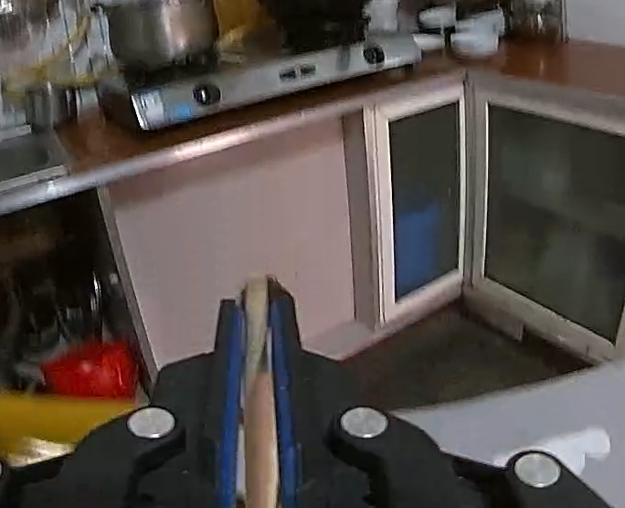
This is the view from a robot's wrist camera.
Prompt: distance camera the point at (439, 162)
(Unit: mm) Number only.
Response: 1363

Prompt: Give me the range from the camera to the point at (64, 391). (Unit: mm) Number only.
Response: 1140

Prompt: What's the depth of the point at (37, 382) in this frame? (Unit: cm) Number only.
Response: 114.2

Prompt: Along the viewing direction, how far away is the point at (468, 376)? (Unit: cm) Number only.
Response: 143.6

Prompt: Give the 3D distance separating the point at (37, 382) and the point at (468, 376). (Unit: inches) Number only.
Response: 41.8

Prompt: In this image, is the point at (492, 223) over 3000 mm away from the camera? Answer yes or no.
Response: no

